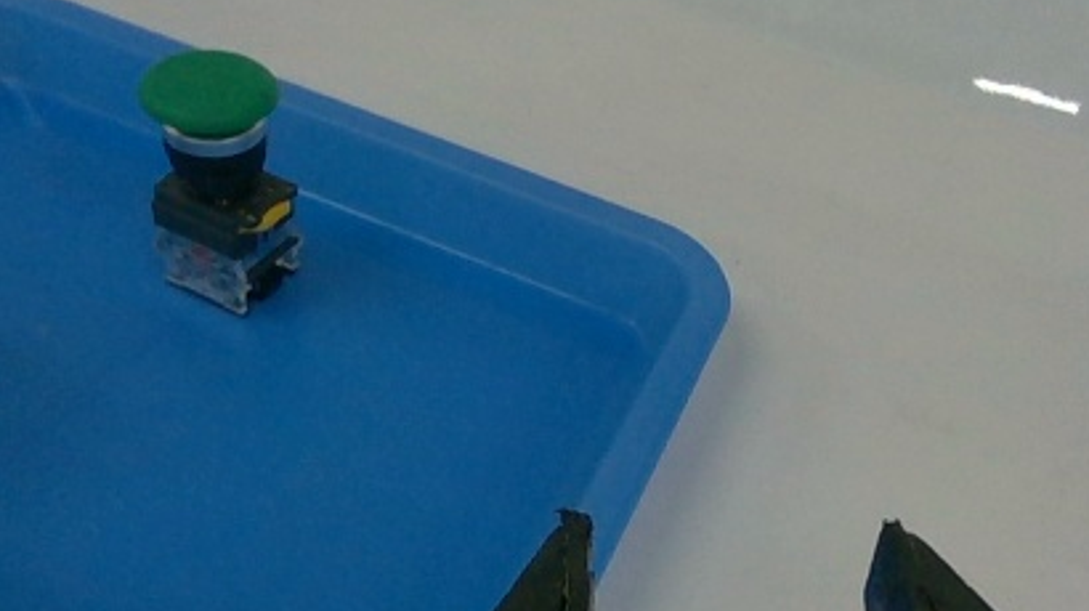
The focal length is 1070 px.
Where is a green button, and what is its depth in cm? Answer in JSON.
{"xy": [200, 91], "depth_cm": 30.2}
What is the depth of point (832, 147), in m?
0.48
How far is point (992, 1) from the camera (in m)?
0.53
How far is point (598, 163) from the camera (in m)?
0.44
